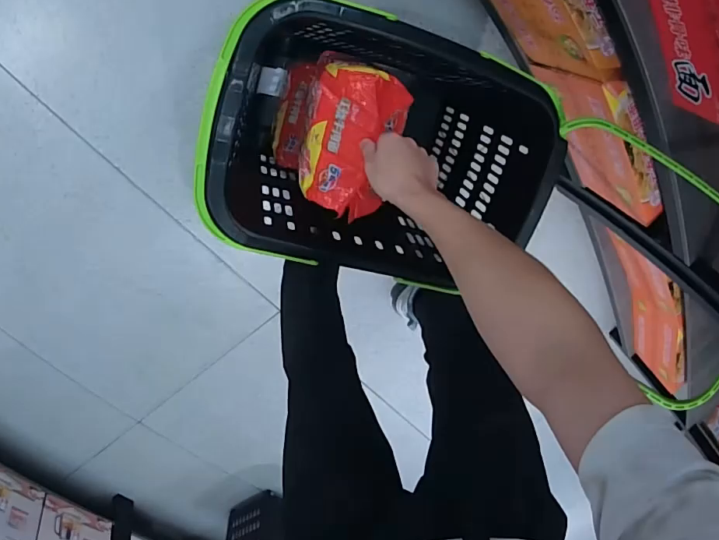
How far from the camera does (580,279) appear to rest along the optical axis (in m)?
1.42

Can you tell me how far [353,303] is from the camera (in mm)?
1565

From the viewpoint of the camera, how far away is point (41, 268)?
3.380 feet

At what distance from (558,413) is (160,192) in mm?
984

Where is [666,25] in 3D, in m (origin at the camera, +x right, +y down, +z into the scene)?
(0.457, -0.348, 0.514)

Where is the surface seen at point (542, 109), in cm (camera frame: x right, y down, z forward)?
(28.7, -24.4, 66.5)

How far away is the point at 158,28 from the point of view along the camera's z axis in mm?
855

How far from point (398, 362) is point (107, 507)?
132.3 cm

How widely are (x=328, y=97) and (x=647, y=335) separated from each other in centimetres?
144.5

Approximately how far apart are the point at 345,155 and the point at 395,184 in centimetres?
14.1

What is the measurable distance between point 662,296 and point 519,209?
2.297 ft

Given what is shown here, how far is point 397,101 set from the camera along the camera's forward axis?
0.59 m

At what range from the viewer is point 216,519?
1934 mm

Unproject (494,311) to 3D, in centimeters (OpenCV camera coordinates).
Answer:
(10.9, 3.1, 36.9)

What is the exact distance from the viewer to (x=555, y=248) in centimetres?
136.0

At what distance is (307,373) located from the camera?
0.71 meters

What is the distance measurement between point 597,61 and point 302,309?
68.0 cm

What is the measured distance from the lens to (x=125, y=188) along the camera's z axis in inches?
39.43
